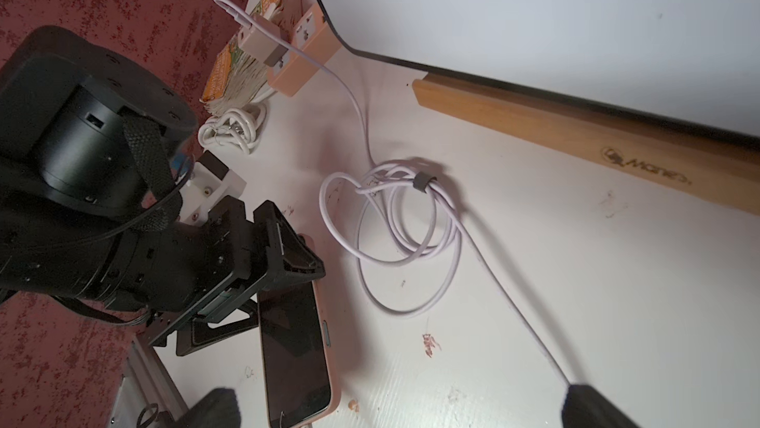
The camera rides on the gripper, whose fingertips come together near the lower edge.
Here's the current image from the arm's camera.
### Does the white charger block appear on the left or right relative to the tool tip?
The answer is left.

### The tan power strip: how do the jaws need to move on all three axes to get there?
122 mm to the left, 44 mm up and 395 mm forward in the hand's frame.

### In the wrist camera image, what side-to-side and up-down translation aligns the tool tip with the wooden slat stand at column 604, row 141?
Needs 97 mm to the right and 41 mm up to point at the wooden slat stand.

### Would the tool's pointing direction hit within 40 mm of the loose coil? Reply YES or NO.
NO

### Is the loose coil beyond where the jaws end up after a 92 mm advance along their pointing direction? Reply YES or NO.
YES

